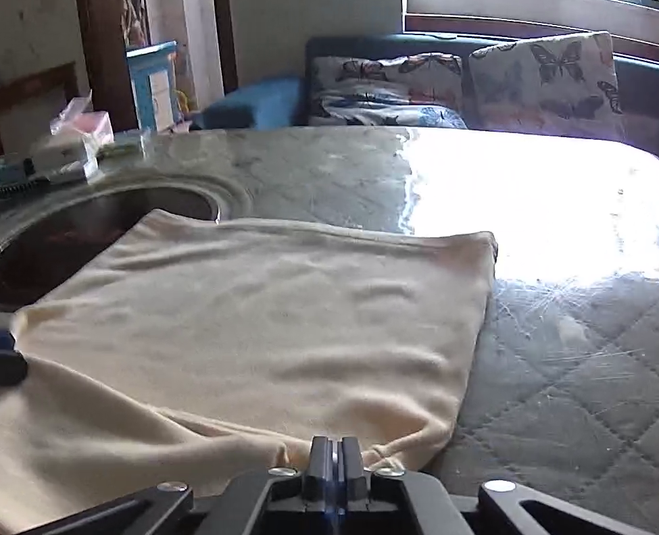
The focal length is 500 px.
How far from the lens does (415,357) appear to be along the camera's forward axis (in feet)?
0.778

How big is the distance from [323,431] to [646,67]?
2.236 m

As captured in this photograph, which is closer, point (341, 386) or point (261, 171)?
point (341, 386)

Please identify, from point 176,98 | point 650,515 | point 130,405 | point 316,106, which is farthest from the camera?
point 176,98

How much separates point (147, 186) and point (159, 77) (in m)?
3.238

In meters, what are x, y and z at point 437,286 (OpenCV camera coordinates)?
(0.064, 0.010, 0.292)

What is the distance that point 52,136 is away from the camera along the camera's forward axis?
0.597 metres

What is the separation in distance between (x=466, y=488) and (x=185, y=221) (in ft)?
1.027

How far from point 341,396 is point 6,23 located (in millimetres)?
3103

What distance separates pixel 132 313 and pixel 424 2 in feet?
8.832

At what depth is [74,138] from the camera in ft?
1.956

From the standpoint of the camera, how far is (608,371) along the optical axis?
0.227 metres

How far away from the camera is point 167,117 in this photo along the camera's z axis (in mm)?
3555

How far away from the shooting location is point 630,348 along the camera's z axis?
0.789 feet

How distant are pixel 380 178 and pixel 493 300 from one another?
0.223 meters

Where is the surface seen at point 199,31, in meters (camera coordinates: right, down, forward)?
(-1.192, -2.229, 4.216)

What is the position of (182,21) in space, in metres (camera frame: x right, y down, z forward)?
(-1.285, -2.215, 3.962)

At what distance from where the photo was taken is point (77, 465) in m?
0.182

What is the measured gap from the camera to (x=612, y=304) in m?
0.277

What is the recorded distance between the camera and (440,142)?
0.587 metres

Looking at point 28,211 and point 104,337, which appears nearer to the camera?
point 104,337

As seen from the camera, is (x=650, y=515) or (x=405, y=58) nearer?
(x=650, y=515)

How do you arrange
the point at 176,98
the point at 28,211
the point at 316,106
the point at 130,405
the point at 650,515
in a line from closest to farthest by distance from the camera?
the point at 650,515
the point at 130,405
the point at 28,211
the point at 316,106
the point at 176,98
